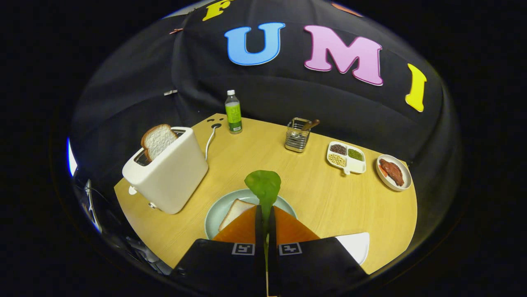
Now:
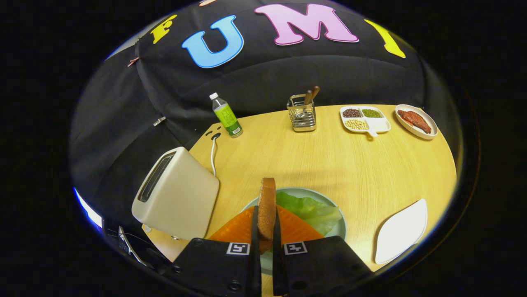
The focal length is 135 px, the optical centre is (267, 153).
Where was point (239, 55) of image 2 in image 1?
[268, 63]
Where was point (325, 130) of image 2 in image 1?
[310, 156]
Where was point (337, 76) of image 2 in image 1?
[343, 112]
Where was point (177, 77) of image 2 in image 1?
[206, 59]
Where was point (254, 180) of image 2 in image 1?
[238, 176]
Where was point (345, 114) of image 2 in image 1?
[332, 147]
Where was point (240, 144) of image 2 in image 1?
[236, 141]
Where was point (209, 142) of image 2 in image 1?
[209, 129]
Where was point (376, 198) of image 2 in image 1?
[327, 219]
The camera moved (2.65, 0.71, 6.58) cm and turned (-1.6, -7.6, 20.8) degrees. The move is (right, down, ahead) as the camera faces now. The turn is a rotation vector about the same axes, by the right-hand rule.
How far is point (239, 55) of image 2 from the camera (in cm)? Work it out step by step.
Same point in image 1: (268, 63)
Lens distortion: too large to triangulate
Estimated depth ~ 42.7 cm
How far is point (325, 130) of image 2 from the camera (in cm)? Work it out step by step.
Same point in image 1: (310, 156)
Lens distortion: too large to triangulate
Estimated depth ~ 38.1 cm
